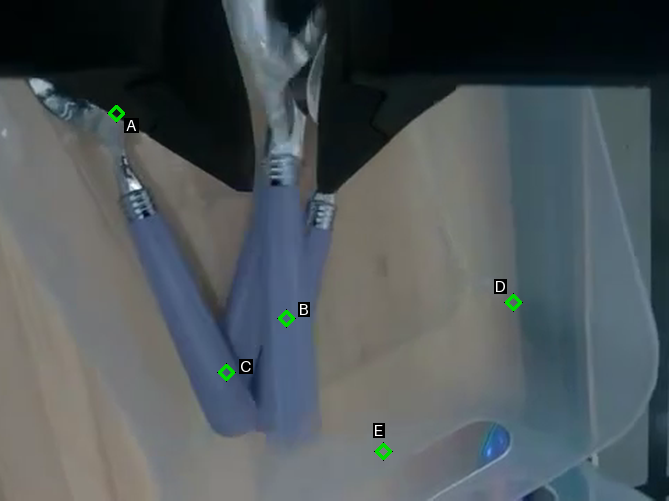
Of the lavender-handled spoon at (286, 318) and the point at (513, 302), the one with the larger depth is the point at (513, 302).
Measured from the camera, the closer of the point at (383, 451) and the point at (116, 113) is the point at (116, 113).
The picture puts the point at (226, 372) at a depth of 15.9 centimeters.
